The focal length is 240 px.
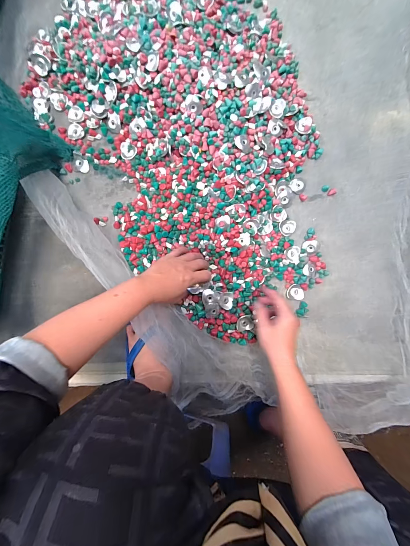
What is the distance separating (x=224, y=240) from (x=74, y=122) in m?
0.41

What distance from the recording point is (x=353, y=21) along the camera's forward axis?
1.731ft

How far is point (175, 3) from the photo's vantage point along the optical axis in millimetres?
484

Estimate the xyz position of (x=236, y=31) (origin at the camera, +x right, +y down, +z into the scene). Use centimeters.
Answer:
(6.7, -51.2, 50.8)

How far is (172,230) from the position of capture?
506 mm

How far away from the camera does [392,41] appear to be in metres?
0.52

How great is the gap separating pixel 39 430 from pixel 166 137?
0.52 metres

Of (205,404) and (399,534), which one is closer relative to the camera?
(399,534)

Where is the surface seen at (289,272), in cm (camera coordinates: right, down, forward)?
(18.5, -0.2, 52.7)

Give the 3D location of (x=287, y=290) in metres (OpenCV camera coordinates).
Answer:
(0.184, 0.039, 0.535)

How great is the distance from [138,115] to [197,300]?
1.327ft

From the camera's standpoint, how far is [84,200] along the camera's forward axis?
522 millimetres

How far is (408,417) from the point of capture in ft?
1.53

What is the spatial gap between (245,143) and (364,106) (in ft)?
0.99

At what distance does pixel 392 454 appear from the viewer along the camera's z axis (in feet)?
2.36

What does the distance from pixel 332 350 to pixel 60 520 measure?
53.0 centimetres

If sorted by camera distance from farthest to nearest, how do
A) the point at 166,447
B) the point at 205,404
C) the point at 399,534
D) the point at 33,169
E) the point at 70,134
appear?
the point at 205,404
the point at 70,134
the point at 33,169
the point at 399,534
the point at 166,447

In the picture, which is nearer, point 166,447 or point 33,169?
point 166,447

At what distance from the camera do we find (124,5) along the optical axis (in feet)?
1.64

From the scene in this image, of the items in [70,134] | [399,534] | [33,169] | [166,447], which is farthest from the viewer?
[70,134]

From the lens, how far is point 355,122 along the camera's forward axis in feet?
1.77

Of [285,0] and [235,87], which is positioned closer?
[235,87]

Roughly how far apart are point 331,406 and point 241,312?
249mm
